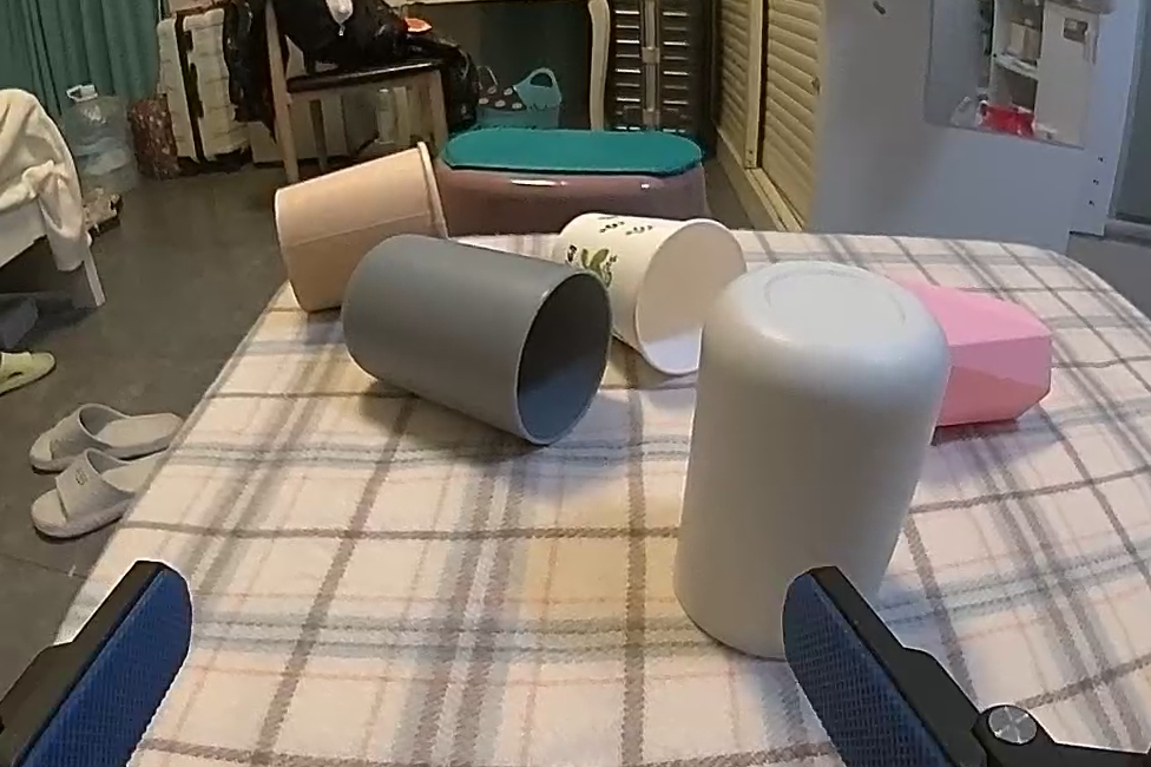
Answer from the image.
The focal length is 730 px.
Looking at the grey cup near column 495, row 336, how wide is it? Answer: 0.064 m
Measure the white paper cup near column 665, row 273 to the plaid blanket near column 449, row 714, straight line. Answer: 0.204 m
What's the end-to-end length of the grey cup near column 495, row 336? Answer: 0.116 m
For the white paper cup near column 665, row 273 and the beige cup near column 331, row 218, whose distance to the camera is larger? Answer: the beige cup
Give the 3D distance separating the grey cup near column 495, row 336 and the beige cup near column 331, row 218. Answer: 0.152 m
